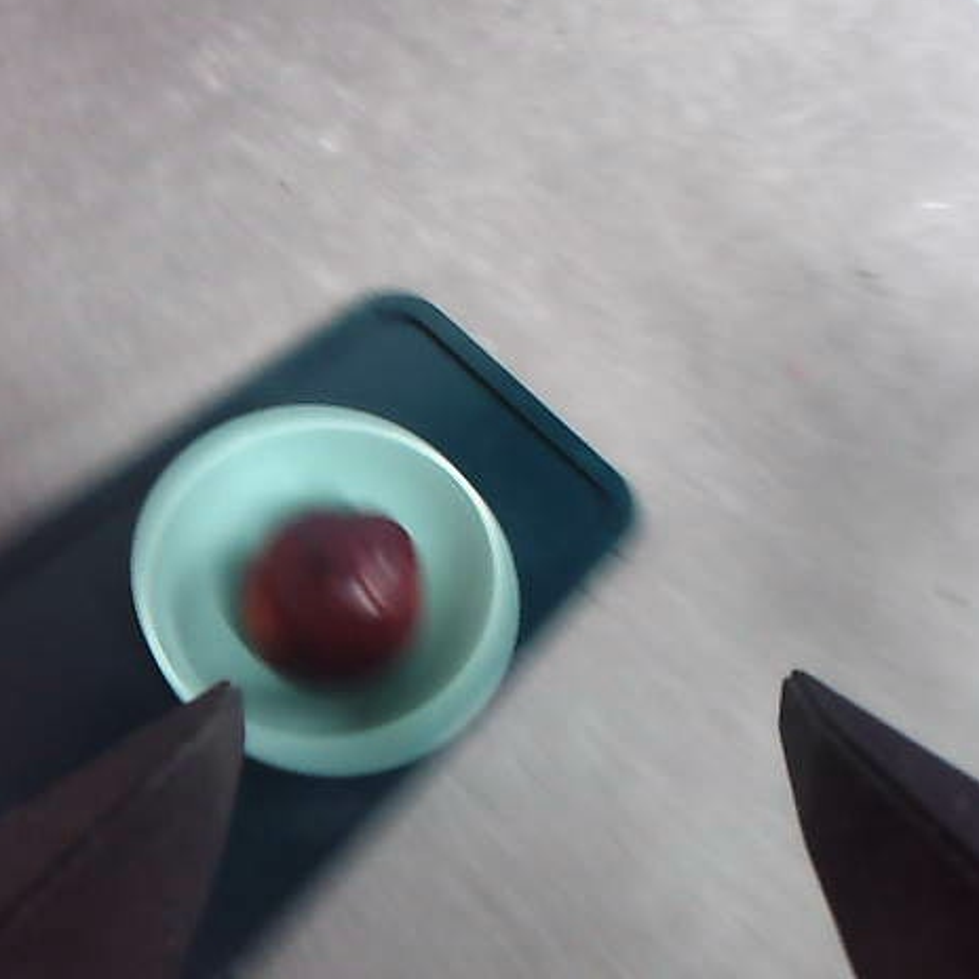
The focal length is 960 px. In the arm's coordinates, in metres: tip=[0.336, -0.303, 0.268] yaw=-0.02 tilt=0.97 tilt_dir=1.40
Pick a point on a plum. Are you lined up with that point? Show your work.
Plum: pixel (334, 591)
Spot straight below the gripper: (362, 965)
Offset right in the image ≈ -0.024 m
Offset up in the image ≈ 0.103 m
Image right, in the arm's axes = (cos(yaw), sin(yaw)) = (cos(-0.02), sin(-0.02)) = (1.000, -0.020)
Image up, in the arm's axes = (-sin(yaw), cos(yaw)) = (0.020, 1.000)
Move = offset right · image right + offset up · image up = -0.024 · (1.000, -0.020) + 0.103 · (0.020, 1.000) = (-0.022, 0.103) m
New position = tip + move = (0.336, -0.303) + (-0.022, 0.103) = (0.314, -0.200) m
Distance to move = √((-0.022)² + 0.103²) = 0.105 m
Lined up (within 0.02 m)? 0.105 ≥ 0.02, so no
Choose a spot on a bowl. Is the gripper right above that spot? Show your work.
Bowl: pixel (461, 496)
Spot straight below the gripper: (362, 965)
Offset right in the image ≈ 0.018 m
Offset up in the image ≈ 0.147 m
Image right, in the arm's axes = (cos(yaw), sin(yaw)) = (cos(-0.02), sin(-0.02)) = (1.000, -0.020)
Image up, in the arm's axes = (-sin(yaw), cos(yaw)) = (0.020, 1.000)
Move = offset right · image right + offset up · image up = 0.018 · (1.000, -0.020) + 0.147 · (0.020, 1.000) = (0.021, 0.147) m
New position = tip + move = (0.336, -0.303) + (0.021, 0.147) = (0.357, -0.156) m
Distance to move = √(0.021² + 0.147²) = 0.148 m
Lined up (within 0.02 m)? 0.148 ≥ 0.02, so no
